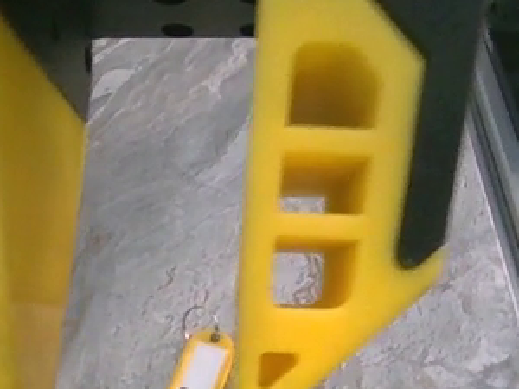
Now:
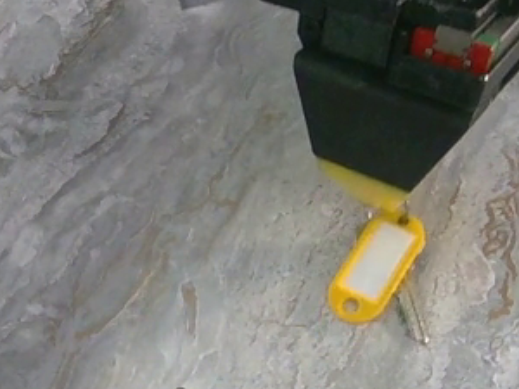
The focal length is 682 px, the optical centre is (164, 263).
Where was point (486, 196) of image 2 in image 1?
[292, 287]
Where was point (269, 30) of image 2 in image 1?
[88, 158]
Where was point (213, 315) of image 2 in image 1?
out of view
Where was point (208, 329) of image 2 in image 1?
out of view
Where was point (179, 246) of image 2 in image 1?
hidden
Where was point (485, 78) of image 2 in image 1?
hidden
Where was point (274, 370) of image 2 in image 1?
out of view
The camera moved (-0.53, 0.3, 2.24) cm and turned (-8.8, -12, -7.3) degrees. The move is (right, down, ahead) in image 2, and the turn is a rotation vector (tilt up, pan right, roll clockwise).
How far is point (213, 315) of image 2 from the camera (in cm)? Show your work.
In image 1: out of view, so can't triangulate
Estimated depth ≈ 27.2 cm
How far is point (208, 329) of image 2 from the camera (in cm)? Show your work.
In image 1: out of view, so can't triangulate
Estimated depth ≈ 26.9 cm
